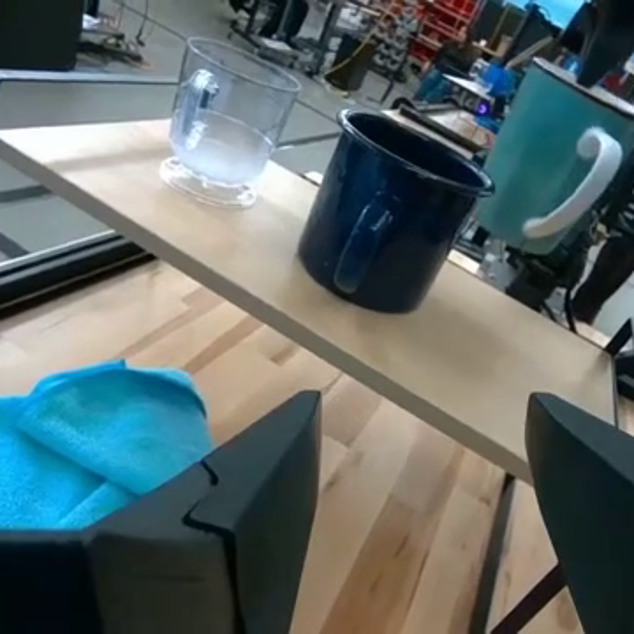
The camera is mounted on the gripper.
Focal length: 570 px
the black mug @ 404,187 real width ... 8.1 cm.
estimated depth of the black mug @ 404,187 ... 29.5 cm.
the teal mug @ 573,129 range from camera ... 36.2 cm.
